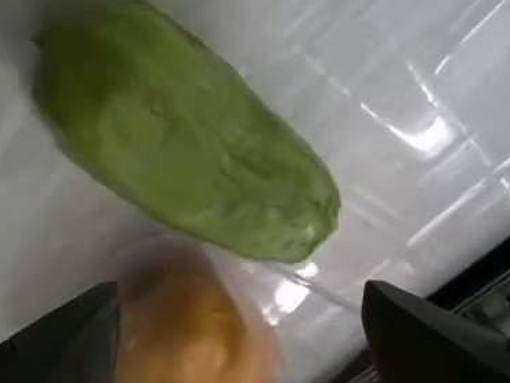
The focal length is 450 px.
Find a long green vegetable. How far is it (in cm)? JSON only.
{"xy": [183, 150], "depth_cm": 10.3}
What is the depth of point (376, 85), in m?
0.17
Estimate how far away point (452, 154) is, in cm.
22.5
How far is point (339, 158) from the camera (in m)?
0.19
